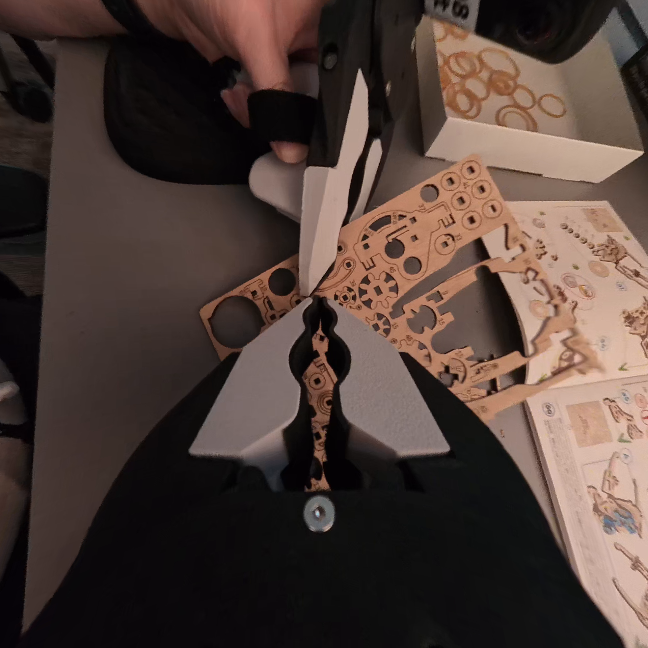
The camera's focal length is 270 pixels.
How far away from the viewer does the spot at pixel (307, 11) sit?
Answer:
Its depth is about 130 mm.
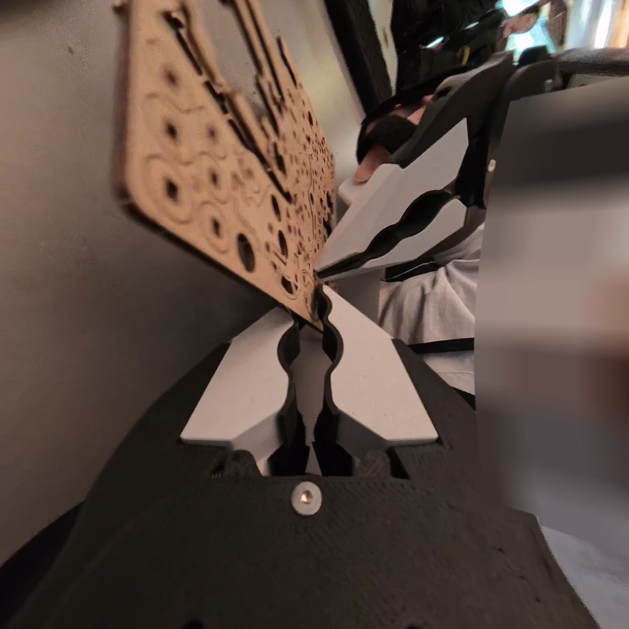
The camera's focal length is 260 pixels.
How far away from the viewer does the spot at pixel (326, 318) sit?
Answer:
Its depth is about 108 mm.
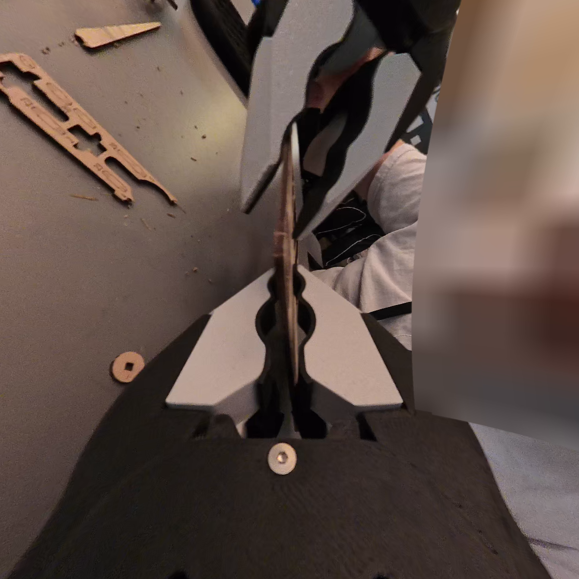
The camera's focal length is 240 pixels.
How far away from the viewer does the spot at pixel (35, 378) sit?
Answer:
Its depth is about 83 mm.
